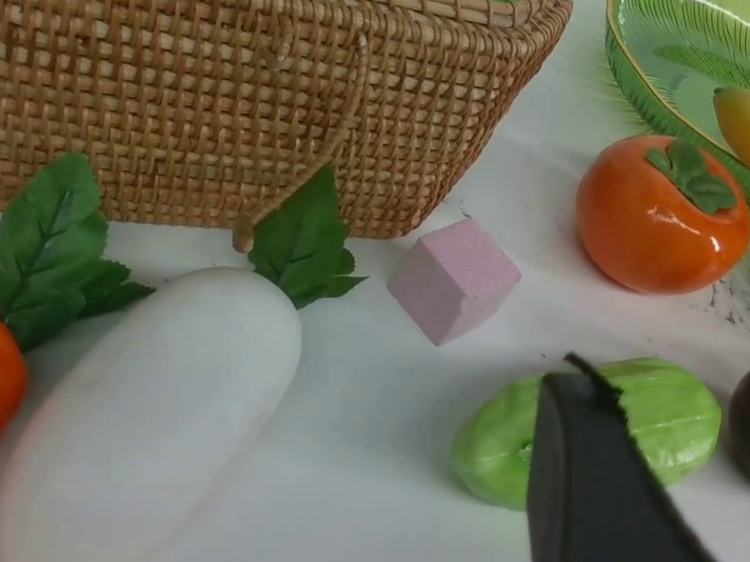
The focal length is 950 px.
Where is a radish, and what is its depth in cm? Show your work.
Pixel: (151, 418)
Edges: (72, 369), (215, 484)
Apparent size = √((215 − 72)² + (484 − 369)²) = 184 px
Physical size ≈ 5.4 cm
Distance from the camera = focal length × physical size ÷ apparent size = 950 × 5.4 ÷ 184 = 27.9 cm
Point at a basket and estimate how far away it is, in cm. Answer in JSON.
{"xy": [179, 53], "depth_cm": 32.4}
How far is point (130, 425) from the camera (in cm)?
27.0
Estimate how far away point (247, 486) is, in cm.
32.2
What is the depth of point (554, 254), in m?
0.468
